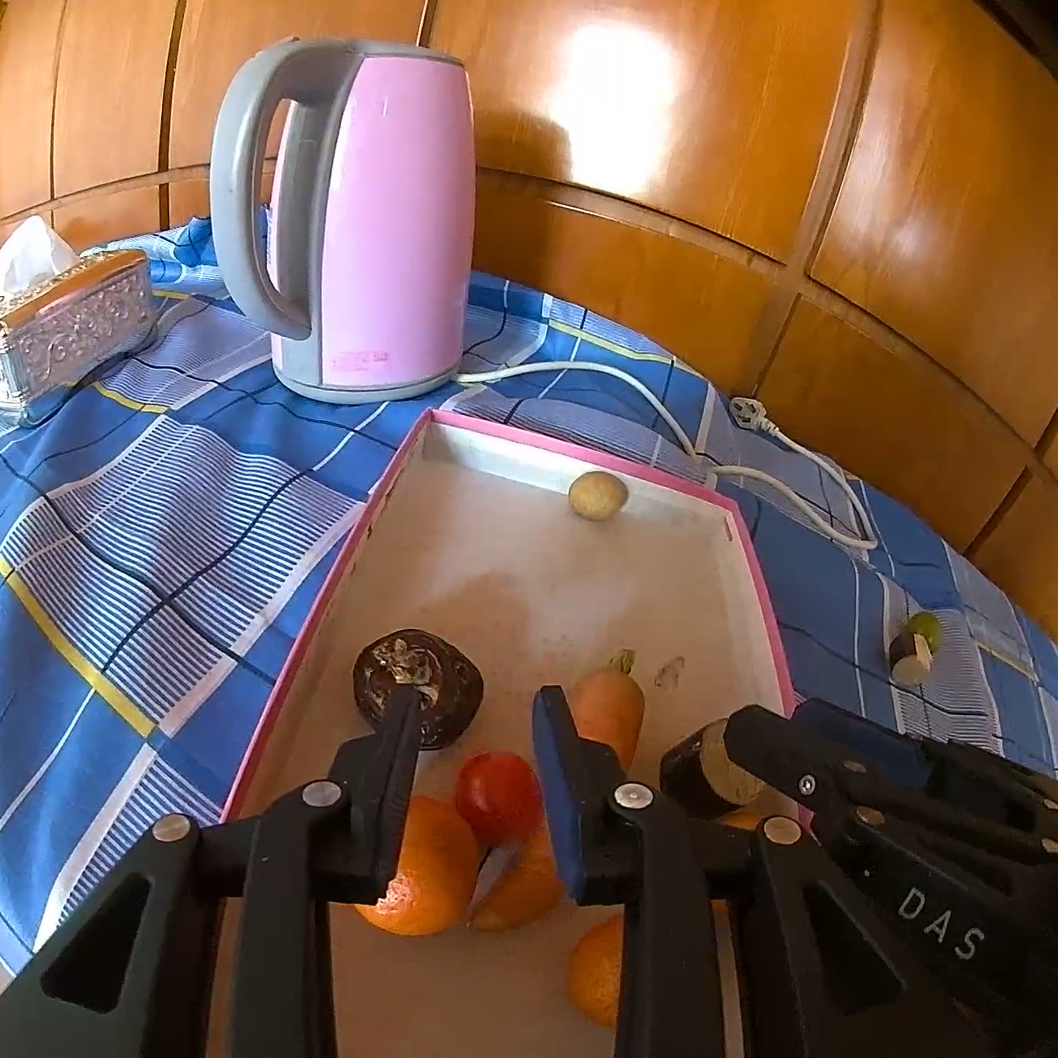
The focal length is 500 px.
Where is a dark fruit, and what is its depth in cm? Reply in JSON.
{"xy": [417, 659], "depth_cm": 16.2}
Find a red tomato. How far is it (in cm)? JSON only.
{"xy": [498, 791], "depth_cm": 13.8}
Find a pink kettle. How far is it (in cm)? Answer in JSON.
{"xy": [357, 291], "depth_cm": 25.8}
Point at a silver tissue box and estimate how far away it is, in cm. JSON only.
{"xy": [86, 303], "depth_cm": 27.0}
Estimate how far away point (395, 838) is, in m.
0.073
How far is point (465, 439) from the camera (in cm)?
26.9
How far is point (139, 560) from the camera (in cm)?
19.5
